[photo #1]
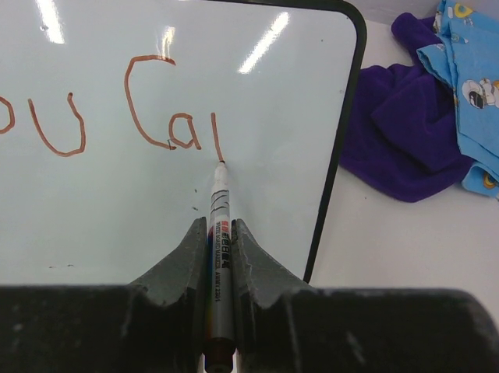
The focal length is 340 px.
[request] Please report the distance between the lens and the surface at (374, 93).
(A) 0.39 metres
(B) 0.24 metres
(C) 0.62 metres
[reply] A
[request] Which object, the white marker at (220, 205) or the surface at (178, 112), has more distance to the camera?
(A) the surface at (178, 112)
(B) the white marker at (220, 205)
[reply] A
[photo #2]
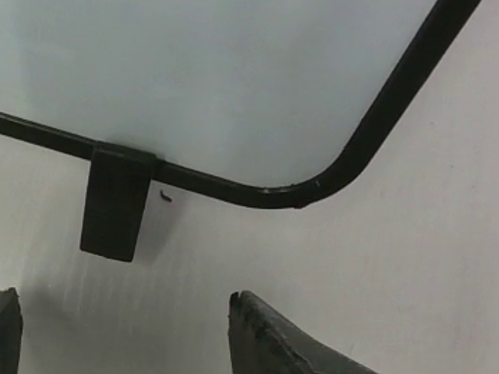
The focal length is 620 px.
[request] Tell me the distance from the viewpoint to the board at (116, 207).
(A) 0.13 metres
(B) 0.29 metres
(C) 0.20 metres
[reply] A
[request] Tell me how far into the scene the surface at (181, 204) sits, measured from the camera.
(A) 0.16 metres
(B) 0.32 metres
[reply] A
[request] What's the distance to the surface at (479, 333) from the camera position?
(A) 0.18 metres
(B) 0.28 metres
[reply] A
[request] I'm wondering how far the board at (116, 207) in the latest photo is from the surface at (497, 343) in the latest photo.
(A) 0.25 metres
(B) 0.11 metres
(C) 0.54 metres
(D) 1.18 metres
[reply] B
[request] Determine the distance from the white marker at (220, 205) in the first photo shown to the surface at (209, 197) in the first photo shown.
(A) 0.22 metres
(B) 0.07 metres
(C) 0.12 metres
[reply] B
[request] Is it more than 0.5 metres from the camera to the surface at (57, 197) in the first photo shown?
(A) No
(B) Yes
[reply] A
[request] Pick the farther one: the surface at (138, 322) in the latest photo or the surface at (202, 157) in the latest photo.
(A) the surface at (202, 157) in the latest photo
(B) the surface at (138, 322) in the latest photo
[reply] B
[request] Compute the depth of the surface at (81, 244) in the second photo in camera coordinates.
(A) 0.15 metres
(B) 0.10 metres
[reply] A
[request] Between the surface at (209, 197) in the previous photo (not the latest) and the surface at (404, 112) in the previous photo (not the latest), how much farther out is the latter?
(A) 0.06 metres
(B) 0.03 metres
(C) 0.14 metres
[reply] C
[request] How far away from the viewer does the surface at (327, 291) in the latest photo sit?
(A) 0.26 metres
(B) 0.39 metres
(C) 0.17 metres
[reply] C
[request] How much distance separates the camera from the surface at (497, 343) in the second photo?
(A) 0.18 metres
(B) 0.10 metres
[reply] A
